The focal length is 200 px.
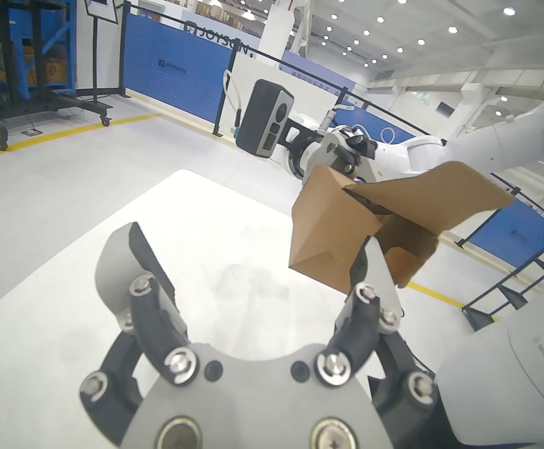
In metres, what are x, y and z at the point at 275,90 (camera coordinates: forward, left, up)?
(0.179, -0.014, 0.124)

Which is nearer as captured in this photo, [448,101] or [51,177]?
[51,177]

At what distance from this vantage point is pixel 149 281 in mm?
76

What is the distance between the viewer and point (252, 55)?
8.521ft

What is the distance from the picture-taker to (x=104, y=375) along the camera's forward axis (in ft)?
0.21

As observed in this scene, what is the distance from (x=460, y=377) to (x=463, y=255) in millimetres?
3637

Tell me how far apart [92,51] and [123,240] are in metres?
3.33

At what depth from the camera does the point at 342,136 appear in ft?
0.75

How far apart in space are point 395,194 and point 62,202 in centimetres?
160.1

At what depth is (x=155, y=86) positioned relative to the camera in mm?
2812

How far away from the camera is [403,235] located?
0.14 metres

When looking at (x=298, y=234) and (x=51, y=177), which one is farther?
(x=51, y=177)

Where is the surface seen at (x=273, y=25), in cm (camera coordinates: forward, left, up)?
(346.0, -23.8, 366.1)

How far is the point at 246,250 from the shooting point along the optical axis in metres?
0.51

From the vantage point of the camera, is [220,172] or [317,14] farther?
[317,14]

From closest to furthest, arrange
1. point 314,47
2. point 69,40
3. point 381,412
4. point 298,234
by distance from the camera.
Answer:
point 381,412 → point 298,234 → point 69,40 → point 314,47

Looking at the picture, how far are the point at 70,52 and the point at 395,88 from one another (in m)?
6.57

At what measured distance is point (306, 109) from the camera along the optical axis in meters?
2.65

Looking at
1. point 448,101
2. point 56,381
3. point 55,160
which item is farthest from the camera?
point 448,101

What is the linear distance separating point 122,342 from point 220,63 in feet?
10.78

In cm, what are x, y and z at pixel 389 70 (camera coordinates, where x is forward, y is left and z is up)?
(521.3, -353.0, 428.2)

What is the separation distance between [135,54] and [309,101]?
245.4 cm

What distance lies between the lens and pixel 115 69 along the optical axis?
2.66 metres
